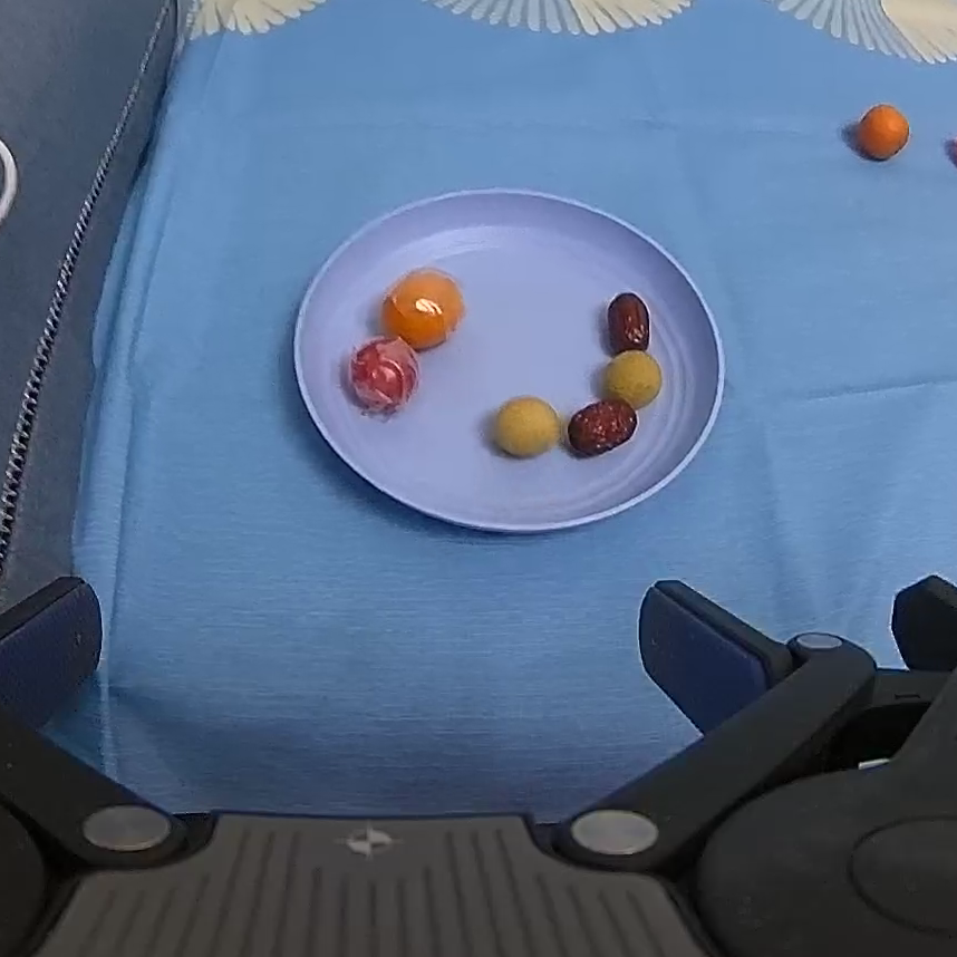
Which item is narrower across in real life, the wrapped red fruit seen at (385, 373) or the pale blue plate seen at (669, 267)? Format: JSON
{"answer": "wrapped red fruit"}
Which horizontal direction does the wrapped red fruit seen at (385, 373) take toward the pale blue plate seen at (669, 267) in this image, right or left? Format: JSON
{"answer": "right"}
